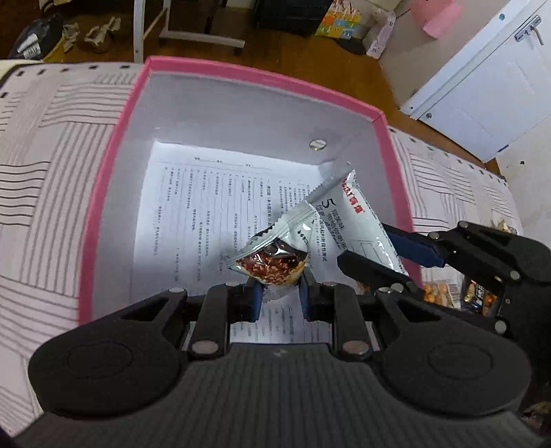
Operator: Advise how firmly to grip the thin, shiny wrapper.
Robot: Gently, without crushing it
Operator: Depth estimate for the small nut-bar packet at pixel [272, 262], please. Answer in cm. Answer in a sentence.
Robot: From the lens, the small nut-bar packet at pixel [272, 262] is about 11.7 cm away.
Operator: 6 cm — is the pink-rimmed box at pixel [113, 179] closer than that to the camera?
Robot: No.
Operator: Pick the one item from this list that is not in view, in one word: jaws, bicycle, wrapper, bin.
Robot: Bicycle
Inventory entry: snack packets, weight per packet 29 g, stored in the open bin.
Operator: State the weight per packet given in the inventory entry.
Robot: 29 g
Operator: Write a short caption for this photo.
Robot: Black gripper holding a packet over a pink-rimmed box
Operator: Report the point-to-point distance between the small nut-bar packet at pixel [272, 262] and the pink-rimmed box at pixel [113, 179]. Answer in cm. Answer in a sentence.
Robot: The distance of the small nut-bar packet at pixel [272, 262] from the pink-rimmed box at pixel [113, 179] is about 10.6 cm.
